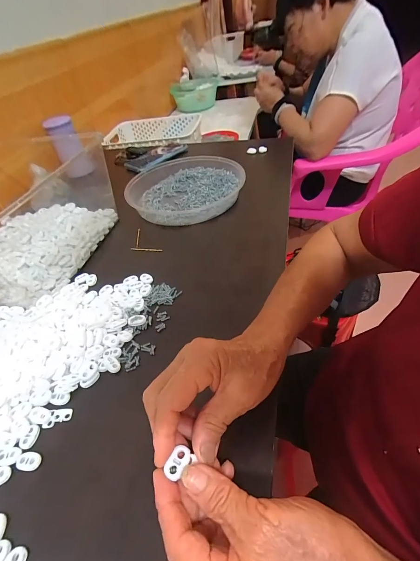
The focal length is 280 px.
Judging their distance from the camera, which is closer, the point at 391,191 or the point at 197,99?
the point at 391,191

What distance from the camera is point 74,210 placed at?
0.549m

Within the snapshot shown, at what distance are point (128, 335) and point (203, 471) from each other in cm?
19.7

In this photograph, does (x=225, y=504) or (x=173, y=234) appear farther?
(x=173, y=234)

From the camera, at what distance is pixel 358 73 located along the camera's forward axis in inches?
33.21

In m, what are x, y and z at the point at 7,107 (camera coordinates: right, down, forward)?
(-0.460, -0.386, 0.663)

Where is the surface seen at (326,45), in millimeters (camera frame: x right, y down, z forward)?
(376, -751, 966)

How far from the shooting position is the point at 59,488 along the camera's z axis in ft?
0.759

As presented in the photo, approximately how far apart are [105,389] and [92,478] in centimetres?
8.6

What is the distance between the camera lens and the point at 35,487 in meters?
0.233

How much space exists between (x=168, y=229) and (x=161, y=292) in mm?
162

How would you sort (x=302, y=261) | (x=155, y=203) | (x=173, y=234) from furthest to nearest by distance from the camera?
(x=155, y=203) > (x=173, y=234) > (x=302, y=261)

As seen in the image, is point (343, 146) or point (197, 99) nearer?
point (343, 146)

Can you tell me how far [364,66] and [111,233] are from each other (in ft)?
2.830

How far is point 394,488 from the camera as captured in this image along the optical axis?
0.756 ft

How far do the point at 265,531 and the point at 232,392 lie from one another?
3.02 inches

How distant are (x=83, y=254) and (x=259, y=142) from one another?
1.703 feet

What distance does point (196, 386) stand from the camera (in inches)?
7.25

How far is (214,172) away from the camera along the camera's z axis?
608 millimetres

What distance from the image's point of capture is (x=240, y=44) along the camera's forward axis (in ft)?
6.793

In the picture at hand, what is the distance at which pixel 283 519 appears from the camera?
14.3 centimetres

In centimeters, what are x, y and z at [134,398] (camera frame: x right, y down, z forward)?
(-8.1, 12.8, 28.8)

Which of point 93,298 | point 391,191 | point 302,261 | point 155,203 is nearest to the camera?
point 391,191
